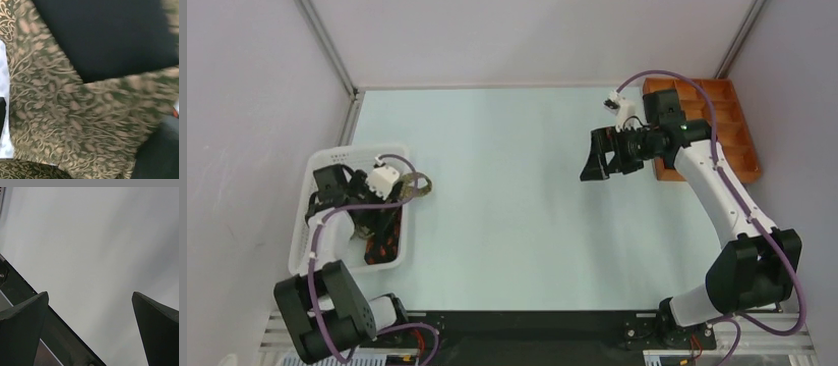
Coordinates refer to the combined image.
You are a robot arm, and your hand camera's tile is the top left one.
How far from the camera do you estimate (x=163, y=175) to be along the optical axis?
0.100m

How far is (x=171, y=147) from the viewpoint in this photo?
91 mm

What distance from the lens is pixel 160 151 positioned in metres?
0.101

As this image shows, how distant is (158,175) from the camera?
4.16 inches
